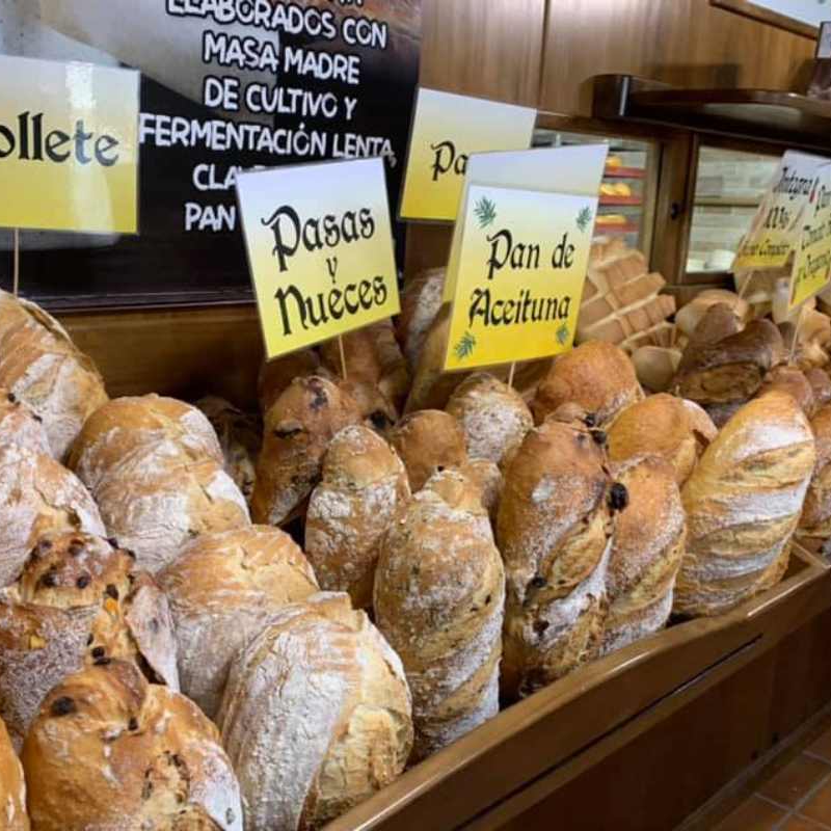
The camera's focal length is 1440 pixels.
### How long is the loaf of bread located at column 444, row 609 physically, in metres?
0.24 m

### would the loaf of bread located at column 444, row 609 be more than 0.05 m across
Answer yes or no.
yes

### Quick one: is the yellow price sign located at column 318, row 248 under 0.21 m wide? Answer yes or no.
yes

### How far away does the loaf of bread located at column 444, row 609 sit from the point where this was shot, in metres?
1.25 m

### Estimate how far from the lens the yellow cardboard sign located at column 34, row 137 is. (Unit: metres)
1.42 m

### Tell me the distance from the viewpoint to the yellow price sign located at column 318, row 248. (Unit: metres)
1.47 m

